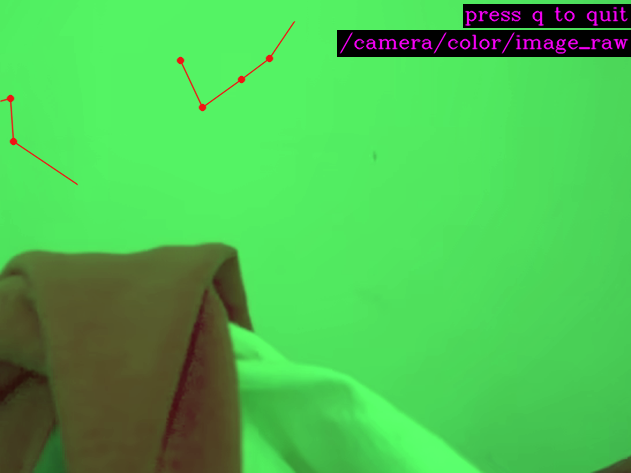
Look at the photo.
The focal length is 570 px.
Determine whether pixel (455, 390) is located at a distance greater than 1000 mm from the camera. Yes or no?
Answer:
no
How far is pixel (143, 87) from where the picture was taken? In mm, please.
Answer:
619
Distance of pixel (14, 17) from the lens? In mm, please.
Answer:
598
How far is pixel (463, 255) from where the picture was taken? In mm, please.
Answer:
657
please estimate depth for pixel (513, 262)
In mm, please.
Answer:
658
